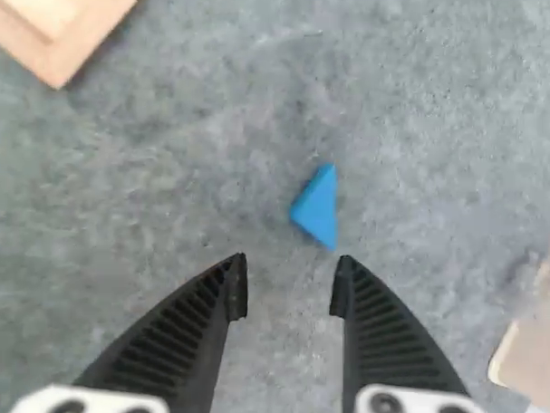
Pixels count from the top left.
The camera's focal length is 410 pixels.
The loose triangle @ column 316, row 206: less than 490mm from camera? yes
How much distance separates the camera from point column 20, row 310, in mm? 158
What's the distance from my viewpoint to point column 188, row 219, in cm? 18.6
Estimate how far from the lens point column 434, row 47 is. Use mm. 243
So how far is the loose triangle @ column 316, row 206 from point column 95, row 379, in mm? 150
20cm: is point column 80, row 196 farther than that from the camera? no
